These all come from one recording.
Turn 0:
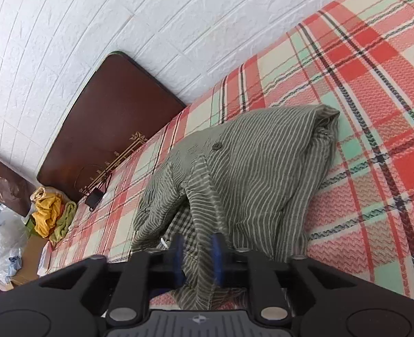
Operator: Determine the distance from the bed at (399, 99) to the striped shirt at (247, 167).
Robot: roughly 17 centimetres
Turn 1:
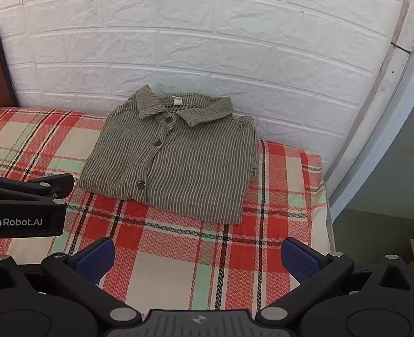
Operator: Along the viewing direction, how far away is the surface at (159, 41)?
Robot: roughly 39 centimetres
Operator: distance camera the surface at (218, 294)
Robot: roughly 28 centimetres
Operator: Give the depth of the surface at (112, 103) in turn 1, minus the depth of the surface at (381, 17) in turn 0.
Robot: 24 centimetres
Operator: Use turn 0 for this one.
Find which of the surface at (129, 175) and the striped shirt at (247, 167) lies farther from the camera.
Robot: the surface at (129, 175)
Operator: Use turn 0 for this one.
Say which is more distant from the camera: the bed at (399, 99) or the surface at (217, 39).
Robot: the surface at (217, 39)
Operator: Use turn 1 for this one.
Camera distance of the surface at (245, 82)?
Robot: roughly 43 centimetres
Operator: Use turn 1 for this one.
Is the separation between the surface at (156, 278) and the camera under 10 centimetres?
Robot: no
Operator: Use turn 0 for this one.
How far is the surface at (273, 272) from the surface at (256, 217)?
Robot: roughly 10 centimetres
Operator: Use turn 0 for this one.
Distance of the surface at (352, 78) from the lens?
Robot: roughly 25 centimetres
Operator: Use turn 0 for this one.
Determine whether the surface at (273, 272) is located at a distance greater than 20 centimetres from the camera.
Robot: no
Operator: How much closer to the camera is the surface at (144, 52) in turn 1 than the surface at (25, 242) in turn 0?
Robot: 77 centimetres
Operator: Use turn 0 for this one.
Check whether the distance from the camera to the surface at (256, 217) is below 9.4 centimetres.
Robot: no
